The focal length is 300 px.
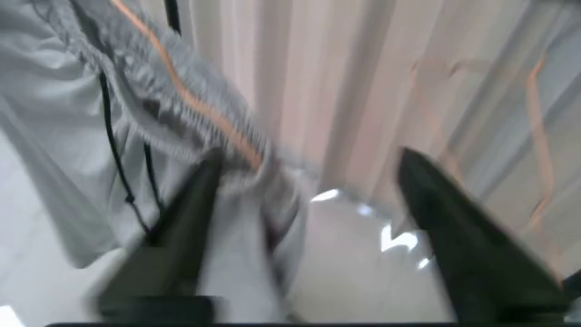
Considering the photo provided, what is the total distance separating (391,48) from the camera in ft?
3.299

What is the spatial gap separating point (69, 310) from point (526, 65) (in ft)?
5.352

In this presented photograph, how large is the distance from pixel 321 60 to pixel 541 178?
857 millimetres

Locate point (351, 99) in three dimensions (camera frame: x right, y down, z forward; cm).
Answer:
(25.5, -26.2, 116.9)

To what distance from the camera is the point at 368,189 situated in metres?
1.410

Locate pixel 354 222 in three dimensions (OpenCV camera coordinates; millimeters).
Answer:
(316, 266, 1392)

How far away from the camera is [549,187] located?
92.7cm

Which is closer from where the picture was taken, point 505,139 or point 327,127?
point 505,139

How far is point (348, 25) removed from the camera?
3.440 feet

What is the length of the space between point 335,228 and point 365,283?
275mm

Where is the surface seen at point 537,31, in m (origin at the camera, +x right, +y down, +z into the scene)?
(0.647, -0.348, 0.749)

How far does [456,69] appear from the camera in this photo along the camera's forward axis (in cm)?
92.0

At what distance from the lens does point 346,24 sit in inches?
41.39

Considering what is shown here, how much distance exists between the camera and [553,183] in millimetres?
914

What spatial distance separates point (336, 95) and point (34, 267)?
1.356 meters

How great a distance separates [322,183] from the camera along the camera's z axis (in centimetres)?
148.0

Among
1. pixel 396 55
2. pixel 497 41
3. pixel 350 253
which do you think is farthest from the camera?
pixel 350 253

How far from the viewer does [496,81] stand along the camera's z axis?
0.866 meters

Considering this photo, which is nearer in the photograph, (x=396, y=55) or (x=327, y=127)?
(x=396, y=55)

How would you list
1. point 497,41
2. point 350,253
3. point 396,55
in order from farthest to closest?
point 350,253 → point 396,55 → point 497,41

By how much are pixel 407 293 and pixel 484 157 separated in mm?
602

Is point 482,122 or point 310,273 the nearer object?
point 482,122

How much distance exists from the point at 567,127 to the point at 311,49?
865 millimetres
